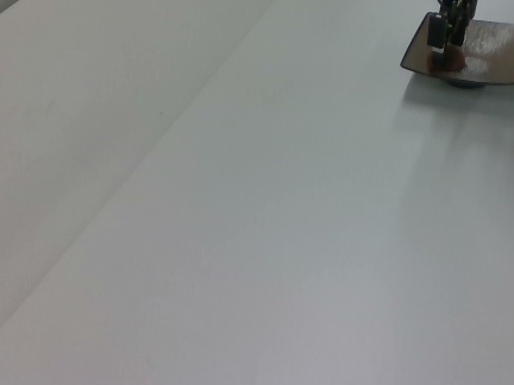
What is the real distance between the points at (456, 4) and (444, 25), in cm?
4.5
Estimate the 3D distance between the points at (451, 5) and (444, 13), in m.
0.018
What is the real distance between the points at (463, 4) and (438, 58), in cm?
9.9
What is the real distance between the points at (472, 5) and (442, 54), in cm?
10.9
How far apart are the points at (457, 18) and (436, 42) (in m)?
0.052
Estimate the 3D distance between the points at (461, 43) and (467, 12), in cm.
7.5
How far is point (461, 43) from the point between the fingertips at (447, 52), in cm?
3.4
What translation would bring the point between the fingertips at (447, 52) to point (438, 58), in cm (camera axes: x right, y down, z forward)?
-2.4, 1.4, -3.8
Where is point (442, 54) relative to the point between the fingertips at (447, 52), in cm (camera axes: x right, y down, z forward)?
-2.0, 0.6, -4.4
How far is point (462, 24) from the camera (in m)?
1.257
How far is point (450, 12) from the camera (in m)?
1.171
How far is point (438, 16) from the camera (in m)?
1.160
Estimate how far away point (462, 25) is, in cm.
125.8
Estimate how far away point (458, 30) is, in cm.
126.5
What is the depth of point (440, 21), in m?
1.157
